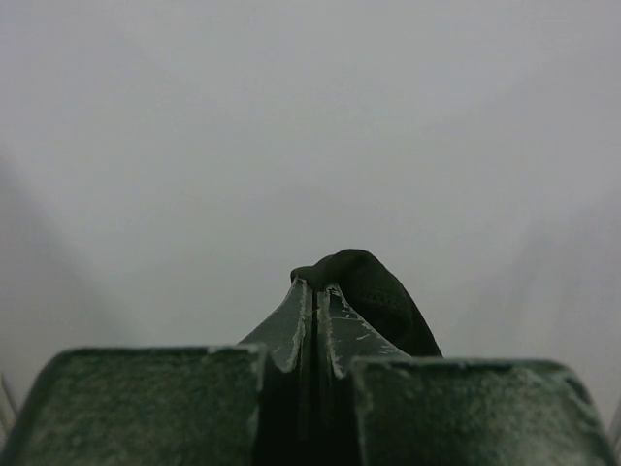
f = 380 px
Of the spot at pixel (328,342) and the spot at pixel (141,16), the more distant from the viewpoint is the spot at pixel (141,16).
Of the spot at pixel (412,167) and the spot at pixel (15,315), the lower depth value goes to the spot at pixel (412,167).
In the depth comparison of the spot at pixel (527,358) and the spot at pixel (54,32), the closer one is the spot at pixel (527,358).
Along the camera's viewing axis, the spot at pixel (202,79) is 37.0 centimeters out.
